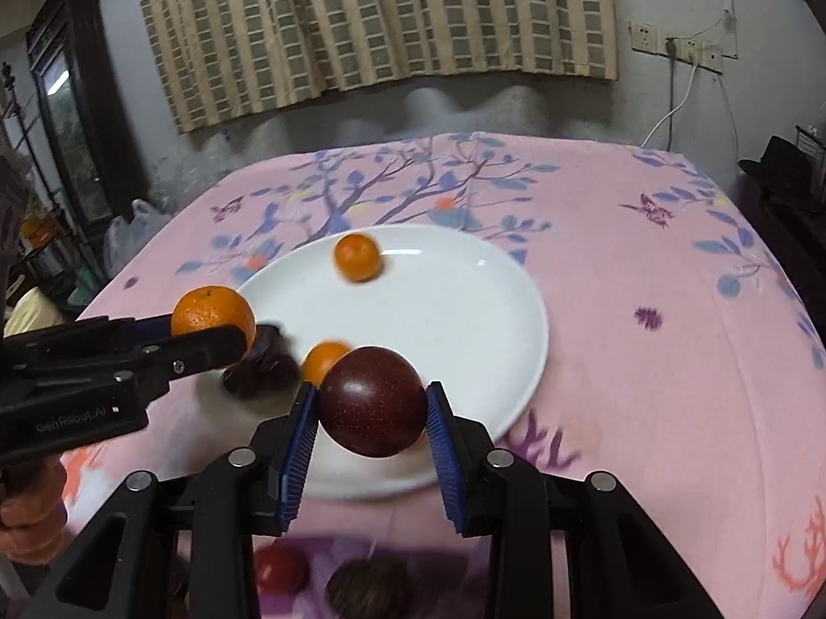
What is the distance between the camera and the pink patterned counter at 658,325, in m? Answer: 0.208
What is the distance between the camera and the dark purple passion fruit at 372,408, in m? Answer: 0.110
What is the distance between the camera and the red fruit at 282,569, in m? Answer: 0.136
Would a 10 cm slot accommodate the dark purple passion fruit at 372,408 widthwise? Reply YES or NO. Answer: YES
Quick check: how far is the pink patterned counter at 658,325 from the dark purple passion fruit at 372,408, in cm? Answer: 24.3
